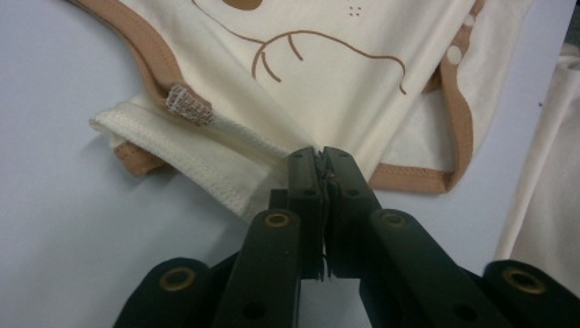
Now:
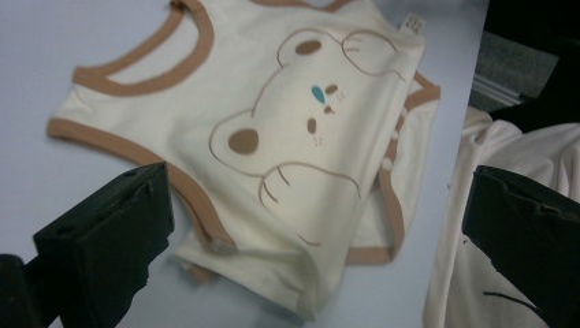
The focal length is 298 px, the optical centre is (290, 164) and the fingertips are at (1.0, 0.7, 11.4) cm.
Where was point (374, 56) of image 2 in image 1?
out of view
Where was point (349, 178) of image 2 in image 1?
[396, 59]
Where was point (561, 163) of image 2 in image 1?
out of view
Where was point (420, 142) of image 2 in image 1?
[505, 37]
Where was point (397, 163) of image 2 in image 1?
[468, 58]
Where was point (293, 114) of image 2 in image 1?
out of view
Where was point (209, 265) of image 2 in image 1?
[152, 146]
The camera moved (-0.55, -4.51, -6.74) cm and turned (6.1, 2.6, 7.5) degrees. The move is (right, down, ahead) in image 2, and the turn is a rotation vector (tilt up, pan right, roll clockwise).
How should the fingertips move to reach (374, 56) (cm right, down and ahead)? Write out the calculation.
In image 1: out of view, so can't triangulate
Depth by eye: about 27.4 cm
Right of the camera = (x - centre x) * depth / focal length = (374 - 290) * 27.4 / 298 = 7.7 cm
Down from the camera = (y - centre y) * depth / focal length = (56 - 164) * 27.4 / 298 = -9.9 cm
Offset = (right, down, depth) - fingertips = (7.7, -9.9, 27.4) - (1.0, 0.7, 11.4) = (6.7, -10.6, 16.0) cm
Is that point where the fingertips would close? no
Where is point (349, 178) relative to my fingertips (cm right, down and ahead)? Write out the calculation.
In image 1: (396, 59)
Lens distortion: small
Without the rotation = (396, 59) rotated by (-6.1, -2.6, -7.5) degrees = (366, 83)
Disparity in y = 83 - 178 = -95 px
Pixels from centre = 83 - 164 = -81 px
Depth = (focal length * move down - pixels from centre * move ahead) / disparity = (298 * (-4.51) - (-81) * (-6.74)) / (-95) = (-1343.98 - 545.94) / (-95) = -1889.92 / (-95) = 19.9 cm
Right of the camera = (x - centre x) * depth / focal length = (349 - 290) * 19.9 / 298 = 3.9 cm
Down from the camera = (y - centre y) * depth / focal length = (178 - 164) * 19.9 / 298 = 0.9 cm
Offset = (right, down, depth) - fingertips = (3.9, 0.9, 19.9) - (1.0, 0.7, 11.4) = (2.9, 0.2, 8.5) cm
Is that point where the fingertips would close? no
